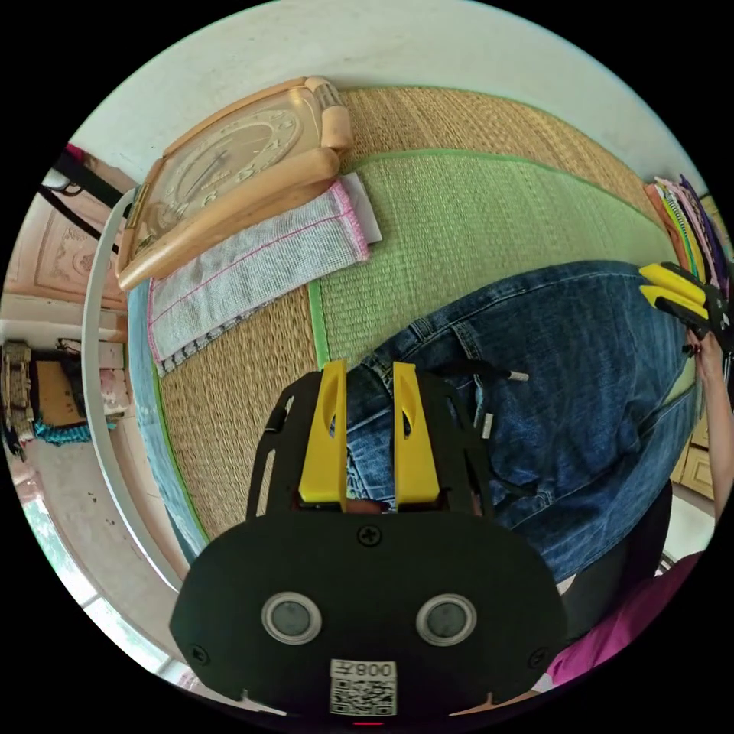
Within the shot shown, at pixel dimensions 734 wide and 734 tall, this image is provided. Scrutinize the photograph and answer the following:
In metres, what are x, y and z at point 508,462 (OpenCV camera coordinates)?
(0.162, 0.103, 0.211)

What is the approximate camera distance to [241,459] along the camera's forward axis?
0.848ft

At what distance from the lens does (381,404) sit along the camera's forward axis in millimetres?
208

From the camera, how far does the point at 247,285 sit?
0.720 ft

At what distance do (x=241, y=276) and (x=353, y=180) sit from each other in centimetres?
19.3

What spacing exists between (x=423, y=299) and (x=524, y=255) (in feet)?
0.545

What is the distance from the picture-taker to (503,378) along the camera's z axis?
0.209 meters

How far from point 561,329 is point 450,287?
157 mm

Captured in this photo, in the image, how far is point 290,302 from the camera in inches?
9.52

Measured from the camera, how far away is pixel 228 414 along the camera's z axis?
0.837 feet

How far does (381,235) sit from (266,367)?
21.3 centimetres

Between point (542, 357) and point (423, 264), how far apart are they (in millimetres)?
181

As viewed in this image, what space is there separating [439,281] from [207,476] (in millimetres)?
438

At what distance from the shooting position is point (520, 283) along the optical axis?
211 mm

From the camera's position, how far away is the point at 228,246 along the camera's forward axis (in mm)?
225

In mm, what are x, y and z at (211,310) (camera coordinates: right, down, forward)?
(-205, -82, 224)

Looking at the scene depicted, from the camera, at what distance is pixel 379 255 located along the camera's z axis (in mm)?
230

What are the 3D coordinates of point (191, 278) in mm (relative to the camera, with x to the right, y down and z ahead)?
(-256, -136, 225)
